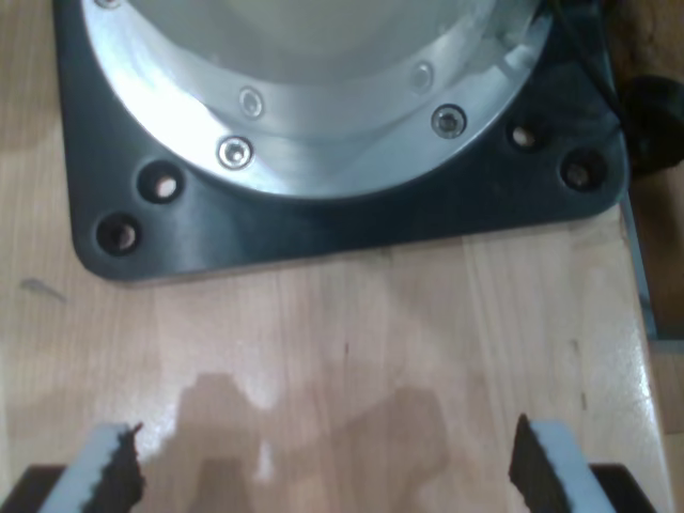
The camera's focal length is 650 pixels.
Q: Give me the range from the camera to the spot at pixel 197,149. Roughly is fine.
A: Approximately 6 in.
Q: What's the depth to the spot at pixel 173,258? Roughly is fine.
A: Roughly 7 in from the viewpoint.
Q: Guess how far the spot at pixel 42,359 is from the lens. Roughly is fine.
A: Maybe 7 in.
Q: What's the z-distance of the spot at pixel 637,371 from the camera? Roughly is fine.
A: 7 in.
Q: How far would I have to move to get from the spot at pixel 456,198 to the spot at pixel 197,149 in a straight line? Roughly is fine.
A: It comes to 3 in.
